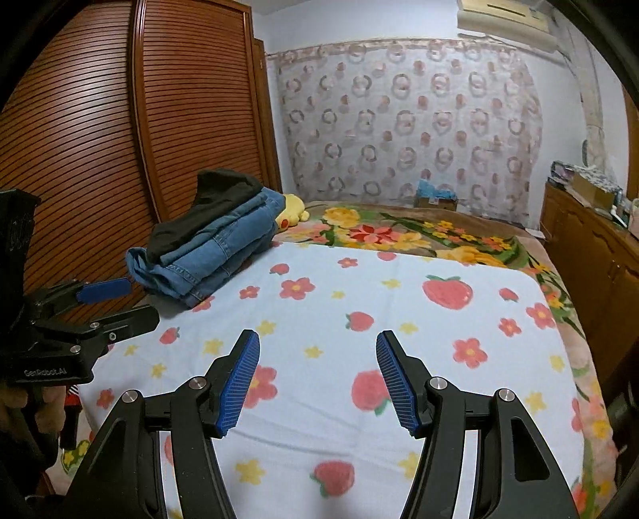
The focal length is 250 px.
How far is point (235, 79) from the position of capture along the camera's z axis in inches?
36.40

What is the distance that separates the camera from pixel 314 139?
6.759 ft

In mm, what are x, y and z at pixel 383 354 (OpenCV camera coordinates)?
(31, 36, 109)

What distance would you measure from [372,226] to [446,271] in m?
0.89

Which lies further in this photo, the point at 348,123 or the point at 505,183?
the point at 348,123

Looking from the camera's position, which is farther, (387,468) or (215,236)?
(215,236)

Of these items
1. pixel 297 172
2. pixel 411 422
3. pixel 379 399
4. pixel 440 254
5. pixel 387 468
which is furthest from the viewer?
pixel 297 172

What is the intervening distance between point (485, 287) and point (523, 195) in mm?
1860

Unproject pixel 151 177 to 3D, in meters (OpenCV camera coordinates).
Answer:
(-0.552, -0.331, 0.697)

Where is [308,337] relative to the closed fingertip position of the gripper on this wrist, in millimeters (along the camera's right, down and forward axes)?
(-8, 43, 192)

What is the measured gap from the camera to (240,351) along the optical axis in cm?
10.3

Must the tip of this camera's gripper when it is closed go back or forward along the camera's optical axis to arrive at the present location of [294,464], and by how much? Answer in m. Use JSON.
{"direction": "forward", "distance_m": 0.054}

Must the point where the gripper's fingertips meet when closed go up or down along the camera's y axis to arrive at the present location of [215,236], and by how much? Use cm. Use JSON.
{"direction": "up", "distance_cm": 10.0}

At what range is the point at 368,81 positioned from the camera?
1.57 meters

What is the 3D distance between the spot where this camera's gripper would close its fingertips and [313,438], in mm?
140

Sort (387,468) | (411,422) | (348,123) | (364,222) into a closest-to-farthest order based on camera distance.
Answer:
(411,422) < (387,468) < (364,222) < (348,123)

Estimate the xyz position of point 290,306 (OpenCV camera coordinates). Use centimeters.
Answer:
(-3.6, 4.7, 37.9)

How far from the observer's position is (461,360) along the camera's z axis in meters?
0.25

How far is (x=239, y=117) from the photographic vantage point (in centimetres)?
103.6

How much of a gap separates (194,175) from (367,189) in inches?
62.76

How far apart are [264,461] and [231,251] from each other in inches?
12.45

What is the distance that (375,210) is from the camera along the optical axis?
1400 millimetres

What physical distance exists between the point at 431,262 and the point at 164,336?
0.47 metres

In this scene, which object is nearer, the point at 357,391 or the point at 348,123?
the point at 357,391

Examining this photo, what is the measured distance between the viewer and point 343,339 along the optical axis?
1.023 feet

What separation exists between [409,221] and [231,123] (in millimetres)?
1025

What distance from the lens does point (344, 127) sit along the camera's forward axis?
1.89 metres
